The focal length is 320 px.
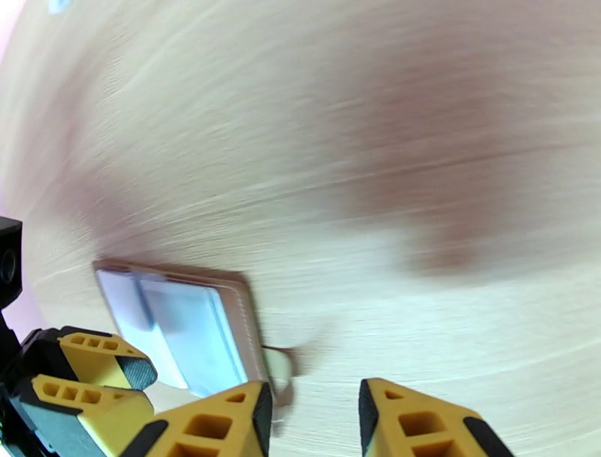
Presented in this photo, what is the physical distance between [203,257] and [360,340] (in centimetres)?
8.8

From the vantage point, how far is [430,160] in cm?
9.8

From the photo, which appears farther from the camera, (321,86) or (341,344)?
(341,344)

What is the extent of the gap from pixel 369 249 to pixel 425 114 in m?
0.054

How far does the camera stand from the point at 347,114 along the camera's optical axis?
0.340 ft

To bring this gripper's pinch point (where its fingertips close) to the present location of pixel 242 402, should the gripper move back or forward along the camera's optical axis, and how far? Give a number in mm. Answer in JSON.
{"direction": "back", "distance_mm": 17}

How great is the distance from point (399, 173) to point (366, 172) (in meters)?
0.012

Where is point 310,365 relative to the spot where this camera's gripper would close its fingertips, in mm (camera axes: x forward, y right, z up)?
(64, -2, -18)

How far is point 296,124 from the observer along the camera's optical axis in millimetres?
112

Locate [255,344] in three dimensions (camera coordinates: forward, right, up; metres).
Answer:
(0.155, -0.028, -0.056)

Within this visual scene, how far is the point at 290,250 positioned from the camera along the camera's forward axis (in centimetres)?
13.3

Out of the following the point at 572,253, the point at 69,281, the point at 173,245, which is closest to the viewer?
the point at 572,253

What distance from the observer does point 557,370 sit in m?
0.101

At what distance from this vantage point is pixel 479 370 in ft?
0.386

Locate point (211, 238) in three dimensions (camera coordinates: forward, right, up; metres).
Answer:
(0.148, -0.048, -0.001)

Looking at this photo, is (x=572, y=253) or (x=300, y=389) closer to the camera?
(x=572, y=253)

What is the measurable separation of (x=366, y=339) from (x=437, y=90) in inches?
4.15

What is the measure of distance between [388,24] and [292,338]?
0.469 ft

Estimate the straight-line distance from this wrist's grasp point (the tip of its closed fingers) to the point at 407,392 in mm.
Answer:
29

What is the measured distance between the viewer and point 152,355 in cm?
20.3

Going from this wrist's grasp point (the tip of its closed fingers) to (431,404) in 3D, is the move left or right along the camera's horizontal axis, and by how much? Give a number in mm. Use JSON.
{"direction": "right", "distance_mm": 29}

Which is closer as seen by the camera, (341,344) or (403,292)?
(403,292)

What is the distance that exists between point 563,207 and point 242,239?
134 mm

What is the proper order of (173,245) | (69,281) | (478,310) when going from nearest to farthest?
(478,310) < (173,245) < (69,281)

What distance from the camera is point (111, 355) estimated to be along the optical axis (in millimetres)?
140

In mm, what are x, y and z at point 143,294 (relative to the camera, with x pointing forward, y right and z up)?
(176, -105, -36)

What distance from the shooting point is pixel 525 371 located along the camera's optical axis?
108 millimetres
